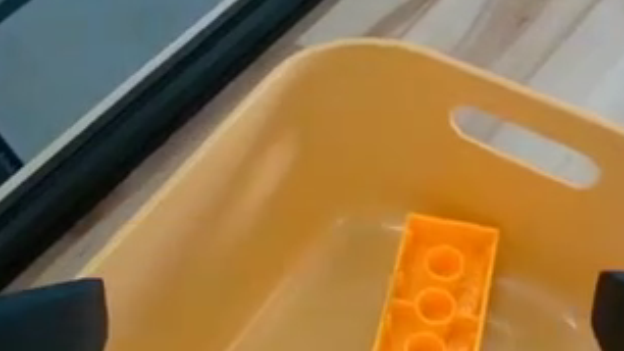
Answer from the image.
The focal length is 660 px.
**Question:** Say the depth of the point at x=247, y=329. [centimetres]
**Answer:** That's 23.1 cm.

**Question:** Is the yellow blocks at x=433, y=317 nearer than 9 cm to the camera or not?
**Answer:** No.

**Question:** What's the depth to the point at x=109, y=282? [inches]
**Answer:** I'd estimate 6.7 in.

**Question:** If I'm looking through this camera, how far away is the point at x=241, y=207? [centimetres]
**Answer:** 20.6 cm.

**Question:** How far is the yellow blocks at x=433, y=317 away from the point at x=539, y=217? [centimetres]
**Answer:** That's roughly 4.7 cm.

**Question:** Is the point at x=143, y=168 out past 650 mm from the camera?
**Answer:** No.

